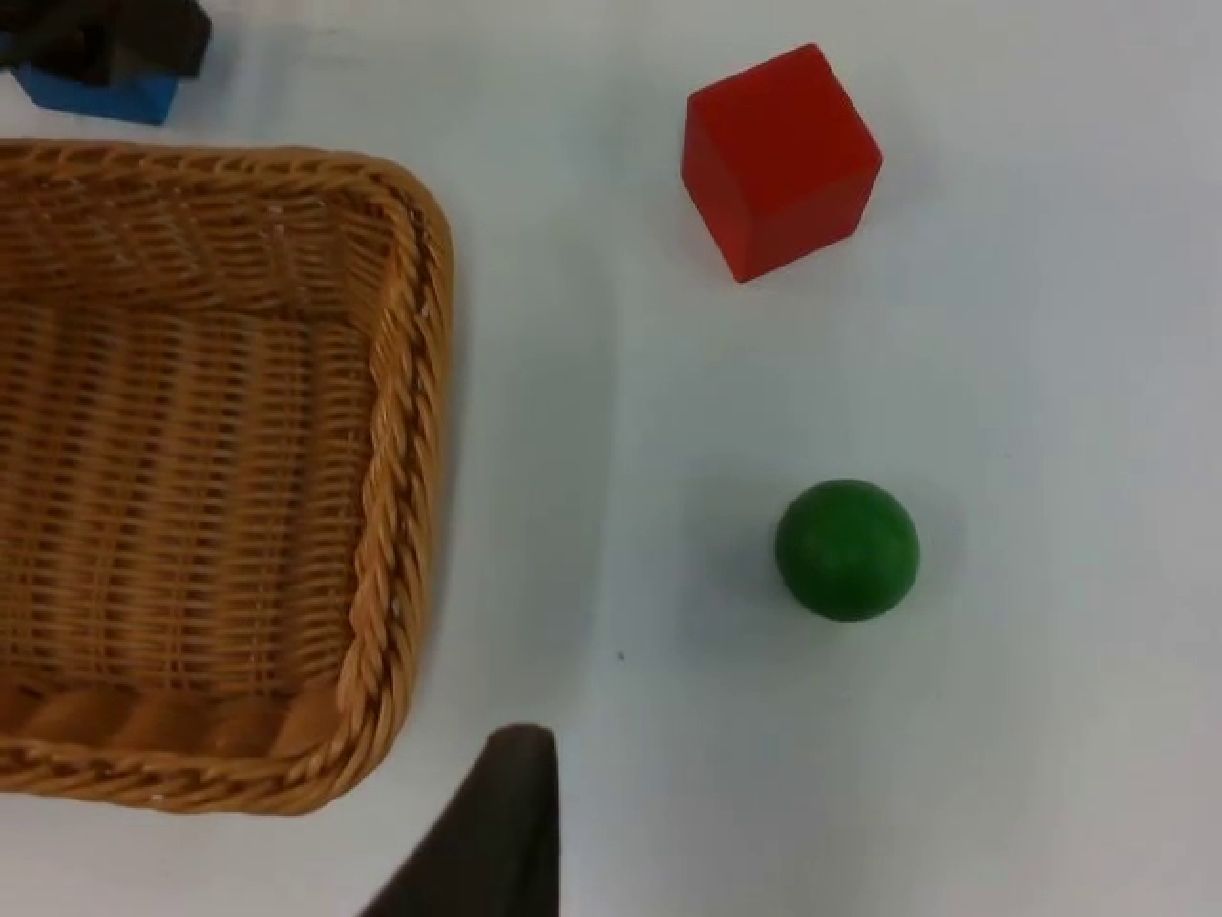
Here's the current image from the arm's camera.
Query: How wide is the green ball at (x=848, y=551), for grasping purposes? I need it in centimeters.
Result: 4 centimeters
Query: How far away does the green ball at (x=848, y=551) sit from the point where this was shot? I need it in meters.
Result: 0.34 meters
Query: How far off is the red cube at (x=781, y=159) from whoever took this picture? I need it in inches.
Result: 15 inches
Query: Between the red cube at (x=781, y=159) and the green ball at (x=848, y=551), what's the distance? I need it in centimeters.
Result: 13 centimeters
